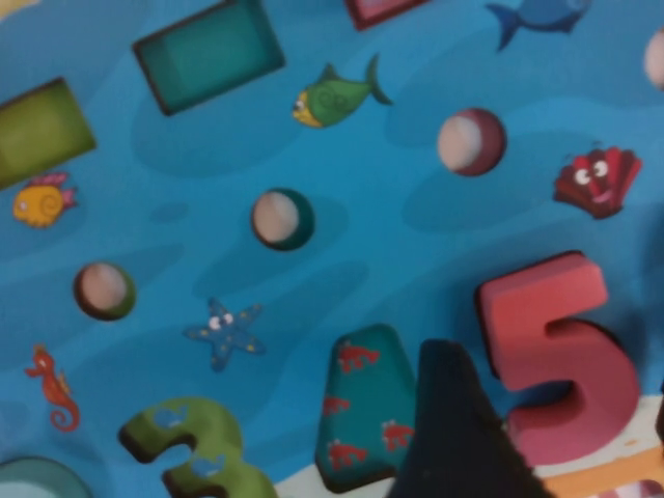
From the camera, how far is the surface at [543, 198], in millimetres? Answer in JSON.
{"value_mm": 136}

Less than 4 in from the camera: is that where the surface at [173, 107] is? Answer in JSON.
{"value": false}

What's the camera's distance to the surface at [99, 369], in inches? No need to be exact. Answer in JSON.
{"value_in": 6}

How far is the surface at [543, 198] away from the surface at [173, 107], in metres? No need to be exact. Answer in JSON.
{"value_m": 0.08}

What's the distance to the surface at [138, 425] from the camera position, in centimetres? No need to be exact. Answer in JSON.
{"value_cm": 15}

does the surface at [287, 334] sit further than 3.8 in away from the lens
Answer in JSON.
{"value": true}

